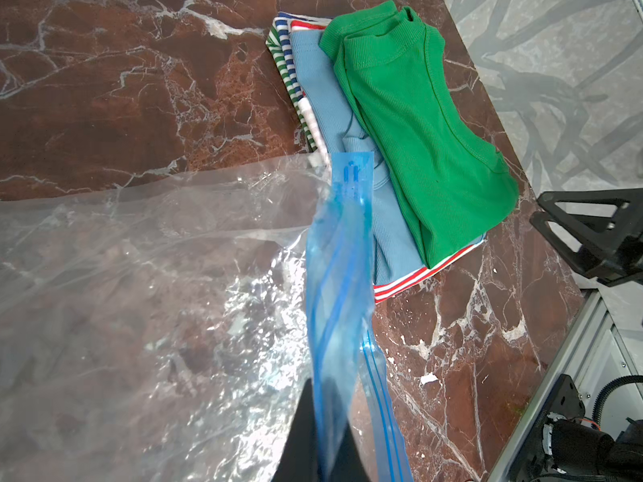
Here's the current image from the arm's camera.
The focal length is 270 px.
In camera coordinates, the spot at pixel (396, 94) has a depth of 30.3 cm.
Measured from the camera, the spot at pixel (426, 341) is 34.6 cm away.
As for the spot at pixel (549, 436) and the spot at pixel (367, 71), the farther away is the spot at pixel (549, 436).
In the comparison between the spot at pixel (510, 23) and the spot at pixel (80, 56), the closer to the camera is the spot at pixel (80, 56).
